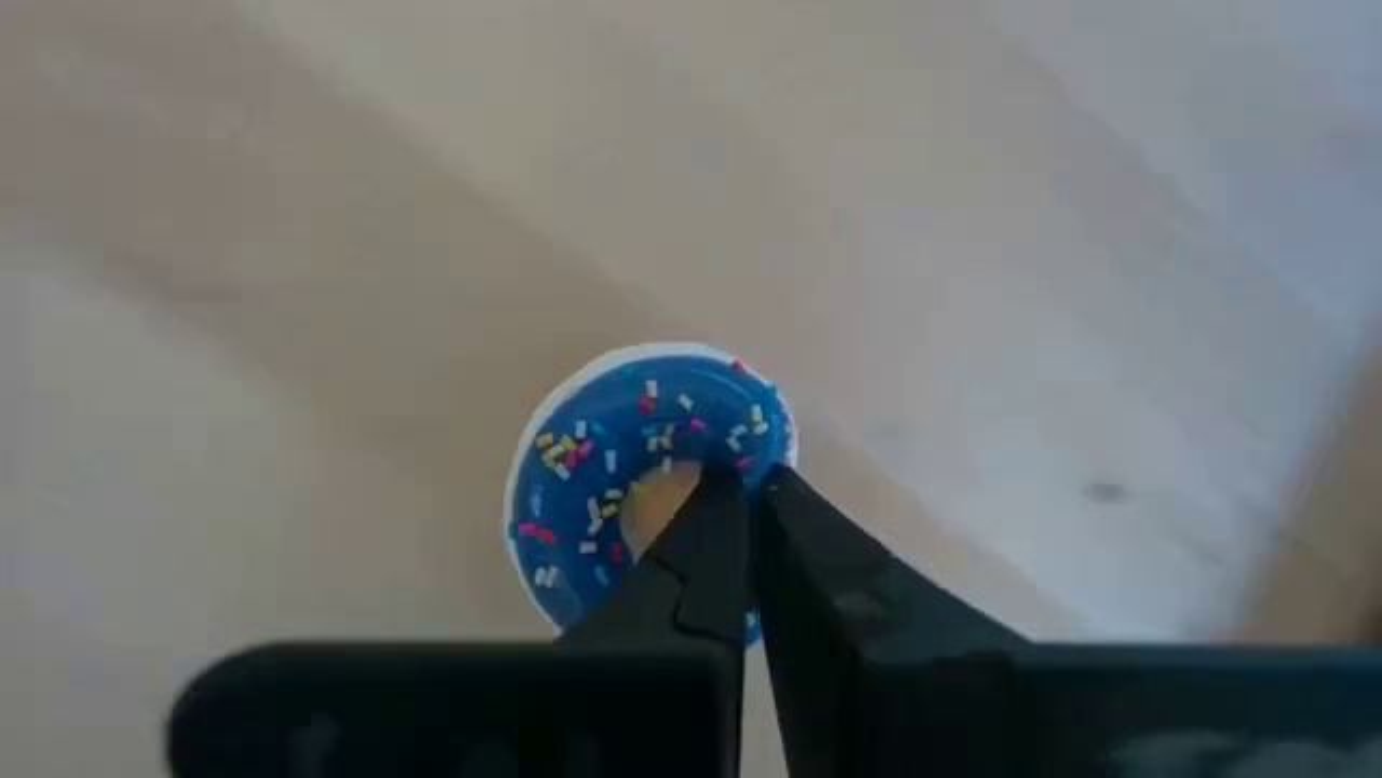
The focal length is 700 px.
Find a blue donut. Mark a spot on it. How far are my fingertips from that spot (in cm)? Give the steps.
Where the fingertips would meet: at (759, 509), depth ≈ 10.9 cm
Blue donut: at (664, 403), depth ≈ 10.6 cm
Forward = object depth − fingertip depth = 10.6 − 10.9 = -0.3 cm
Right of the fingertips ≈ -1.5 cm
Down from the fingertips ≈ -1.7 cm
Distance = √(forward² + right² + down²) = √((-0.3)² + (-1.5)² + (-1.7)²) = 2.3 cm
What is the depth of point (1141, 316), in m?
0.150
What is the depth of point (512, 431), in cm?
11.9
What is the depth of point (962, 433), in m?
0.139
